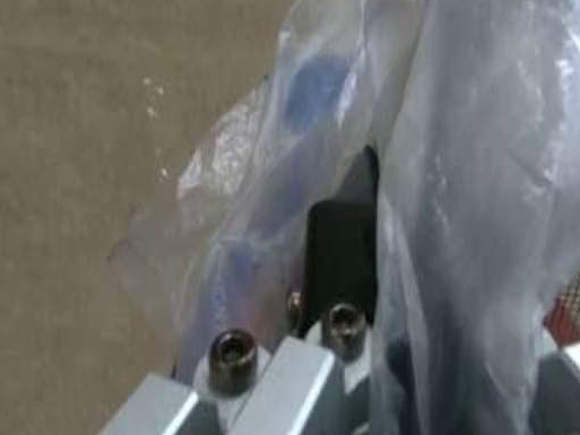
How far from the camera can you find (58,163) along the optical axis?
0.56 metres

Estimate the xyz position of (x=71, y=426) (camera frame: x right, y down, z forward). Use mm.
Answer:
(-174, 126, 467)

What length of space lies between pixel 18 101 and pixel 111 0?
6.31 inches

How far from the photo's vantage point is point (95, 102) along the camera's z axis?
603 mm

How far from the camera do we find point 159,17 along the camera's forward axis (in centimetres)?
69.4

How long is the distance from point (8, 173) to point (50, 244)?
65mm

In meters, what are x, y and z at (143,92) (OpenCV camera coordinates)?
(-0.163, -0.106, 0.634)

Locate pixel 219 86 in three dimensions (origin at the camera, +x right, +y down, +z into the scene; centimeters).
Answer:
(-8.4, -12.2, 68.6)

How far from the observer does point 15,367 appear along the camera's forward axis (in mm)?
468

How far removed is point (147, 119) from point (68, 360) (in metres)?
0.22

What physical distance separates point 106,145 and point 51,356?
177 mm

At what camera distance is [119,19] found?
0.67m

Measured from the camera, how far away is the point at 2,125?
0.55m

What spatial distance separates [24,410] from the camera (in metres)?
0.46

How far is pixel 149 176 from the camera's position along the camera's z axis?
1.941 ft

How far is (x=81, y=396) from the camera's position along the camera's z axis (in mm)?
479
